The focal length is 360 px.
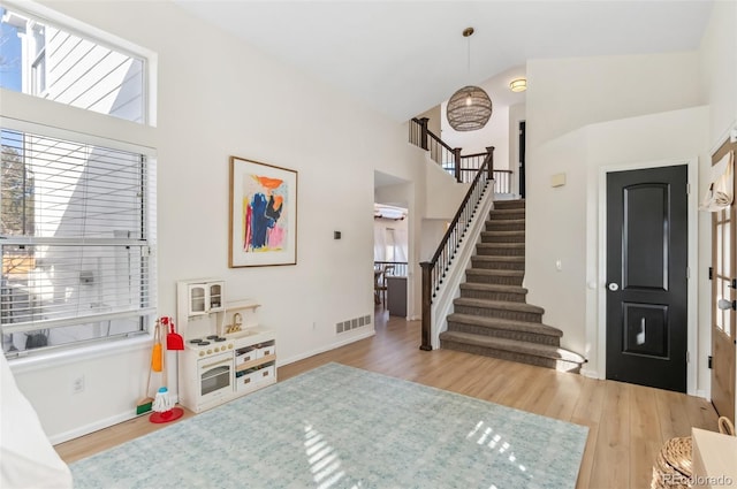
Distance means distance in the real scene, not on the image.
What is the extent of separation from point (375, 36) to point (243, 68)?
1.54 m

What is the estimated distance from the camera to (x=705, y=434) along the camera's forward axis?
1.43m

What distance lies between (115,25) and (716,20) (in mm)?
4958

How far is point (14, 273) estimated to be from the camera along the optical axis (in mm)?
2438

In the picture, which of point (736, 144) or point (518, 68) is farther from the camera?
point (518, 68)

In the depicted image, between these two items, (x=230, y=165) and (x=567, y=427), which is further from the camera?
(x=230, y=165)

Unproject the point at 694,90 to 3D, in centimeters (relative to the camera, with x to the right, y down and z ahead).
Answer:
(351, -166, 391)

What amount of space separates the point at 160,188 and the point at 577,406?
160 inches

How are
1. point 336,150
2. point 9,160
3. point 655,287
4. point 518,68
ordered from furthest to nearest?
point 518,68
point 336,150
point 655,287
point 9,160

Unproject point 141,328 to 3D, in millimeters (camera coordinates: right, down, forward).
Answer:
(-1962, 725, 3137)

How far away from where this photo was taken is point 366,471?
225cm

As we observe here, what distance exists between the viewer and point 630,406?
3.16m

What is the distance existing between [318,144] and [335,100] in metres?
0.73

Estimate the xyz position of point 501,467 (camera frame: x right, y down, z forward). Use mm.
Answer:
(837, 1406, 2289)

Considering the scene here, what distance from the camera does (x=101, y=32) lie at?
9.10 feet

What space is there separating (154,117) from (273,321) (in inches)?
91.8

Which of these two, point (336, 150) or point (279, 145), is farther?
point (336, 150)

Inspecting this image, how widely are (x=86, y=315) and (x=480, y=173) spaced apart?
21.1ft

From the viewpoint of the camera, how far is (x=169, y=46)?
3150mm

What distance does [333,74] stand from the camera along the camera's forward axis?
15.3ft

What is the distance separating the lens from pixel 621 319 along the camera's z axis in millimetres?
3729

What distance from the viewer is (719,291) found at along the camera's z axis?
3.04 m

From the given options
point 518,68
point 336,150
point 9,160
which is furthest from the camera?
point 518,68
